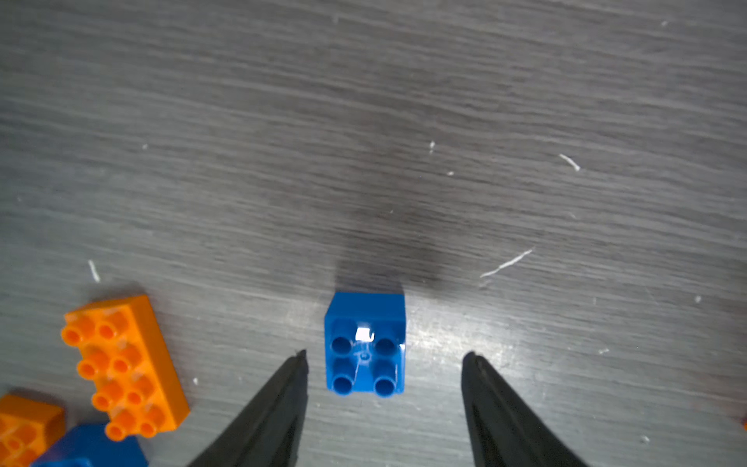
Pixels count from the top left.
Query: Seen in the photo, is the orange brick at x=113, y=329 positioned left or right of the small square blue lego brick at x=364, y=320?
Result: Left.
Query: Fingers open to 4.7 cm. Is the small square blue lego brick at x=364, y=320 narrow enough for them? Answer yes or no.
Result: Yes.
